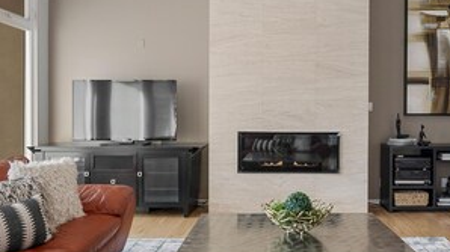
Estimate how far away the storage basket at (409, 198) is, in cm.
485.9
